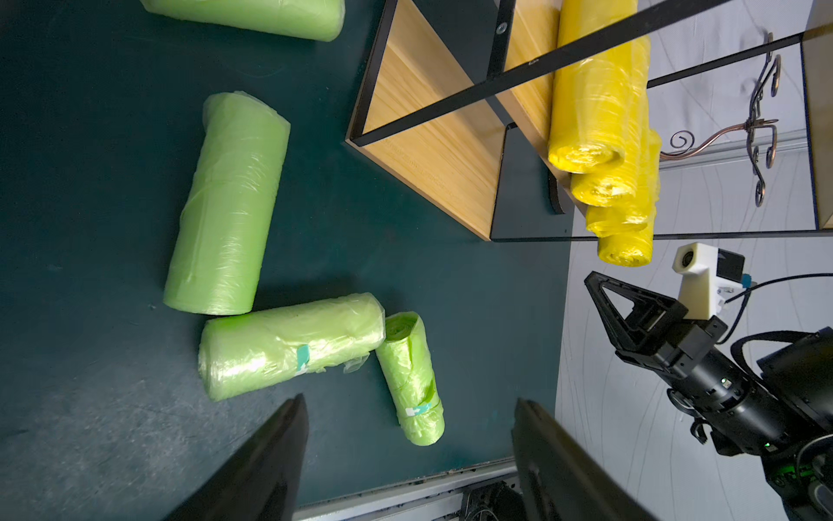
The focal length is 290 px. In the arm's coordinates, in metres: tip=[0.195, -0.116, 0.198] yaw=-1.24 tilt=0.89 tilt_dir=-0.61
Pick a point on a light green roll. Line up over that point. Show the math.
Light green roll: at (258, 348)
Where the gripper would land: (258, 332)
Gap right in the image ~ 0.000 m
Gap up in the image ~ -0.009 m
Image right, in the arm's axes = (cos(yaw), sin(yaw)) = (cos(-1.24), sin(-1.24)) = (0.325, -0.946)
Image up, in the arm's axes = (-sin(yaw), cos(yaw)) = (0.946, 0.325)
Move = gap right * image right + gap up * image up = 0.000 * (0.325, -0.946) + (-0.009) * (0.946, 0.325) = (-0.009, -0.003) m
New position = tip + move = (0.195, -0.116) + (-0.009, -0.003) = (0.186, -0.119) m
Distance to move = sqrt((-0.009)**2 + (-0.003)**2) = 0.009 m
Already lined up (within 0.02 m)? 0.009 < 0.02, so yes
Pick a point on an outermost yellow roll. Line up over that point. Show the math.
Outermost yellow roll: at (591, 93)
Where the gripper would land: (258, 332)
Gap right in the image ~ 0.160 m
Gap up in the image ~ 0.152 m
Image right, in the arm's axes = (cos(yaw), sin(yaw)) = (cos(-1.24), sin(-1.24)) = (0.325, -0.946)
Image up, in the arm's axes = (-sin(yaw), cos(yaw)) = (0.946, 0.325)
Move = gap right * image right + gap up * image up = 0.160 * (0.325, -0.946) + 0.152 * (0.946, 0.325) = (0.196, -0.102) m
New position = tip + move = (0.195, -0.116) + (0.196, -0.102) = (0.391, -0.218) m
Distance to move = sqrt(0.196**2 + (-0.102)**2) = 0.221 m
Already lined up (within 0.02 m)? 0.221 >= 0.02, so no
